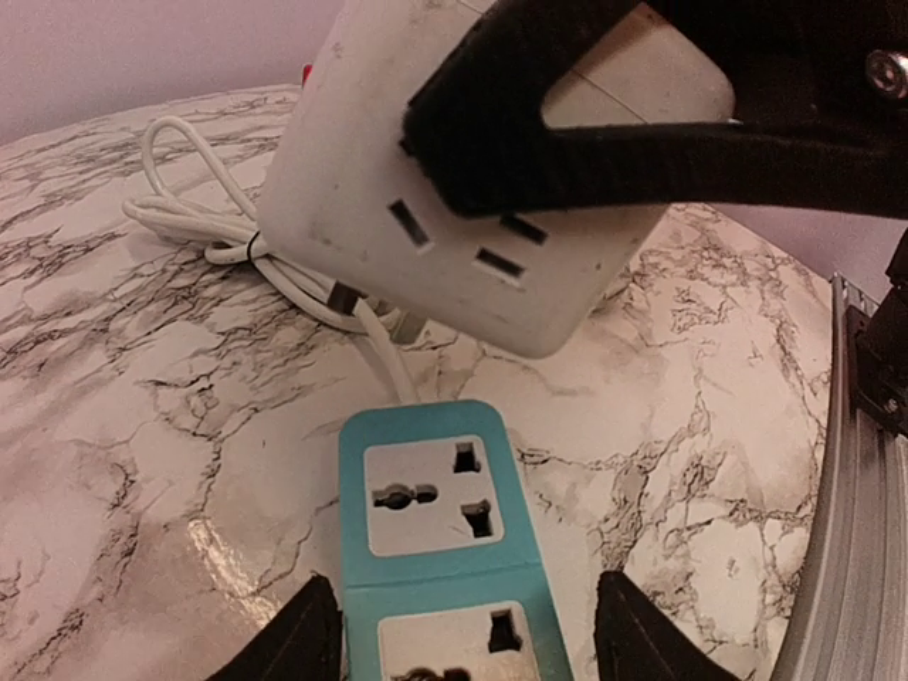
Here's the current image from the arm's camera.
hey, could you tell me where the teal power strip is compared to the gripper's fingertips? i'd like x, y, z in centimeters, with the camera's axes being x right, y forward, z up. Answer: -0.5, 0.8, 0.0
